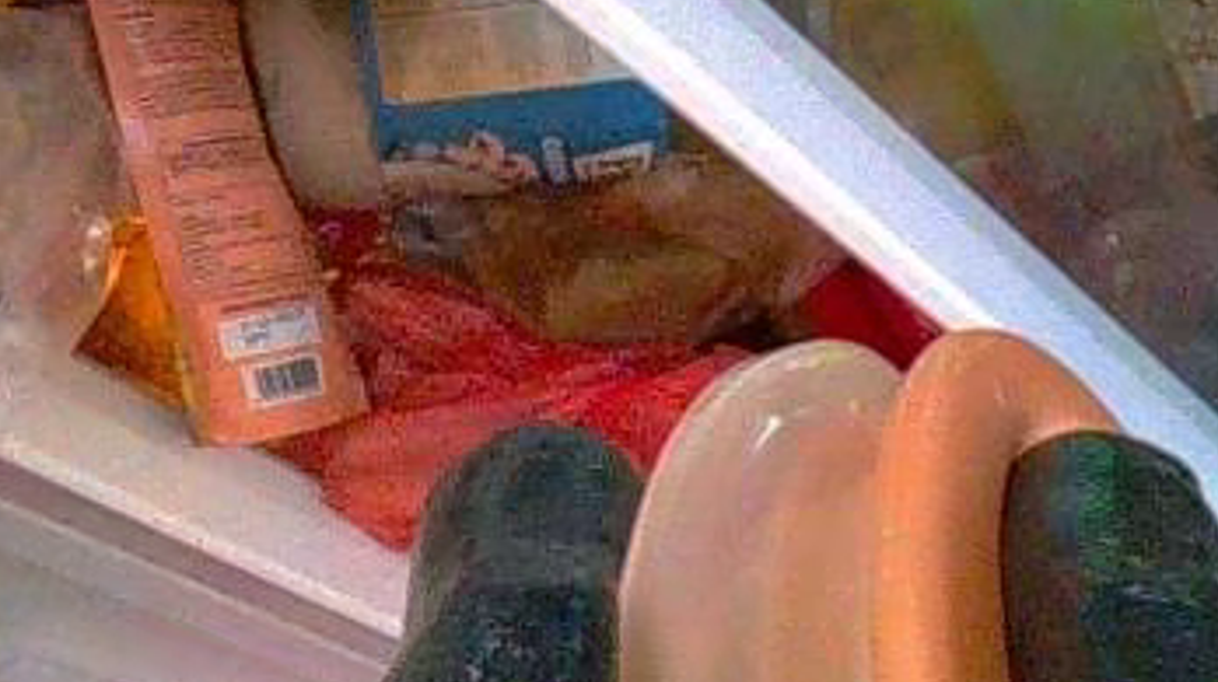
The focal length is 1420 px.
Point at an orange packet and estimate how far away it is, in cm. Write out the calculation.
Location: (271, 368)
Opposite edges: (133, 182), (269, 147)
Size in pixels = √((269 - 133)² + (182 - 147)²) = 140 px
Real size ≈ 3.6 cm
Depth = focal length × real size / size in pixels = 1420 × 3.6 / 140 = 36.5 cm
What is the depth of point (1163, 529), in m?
0.084
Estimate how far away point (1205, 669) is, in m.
0.069
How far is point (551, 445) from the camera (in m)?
0.101
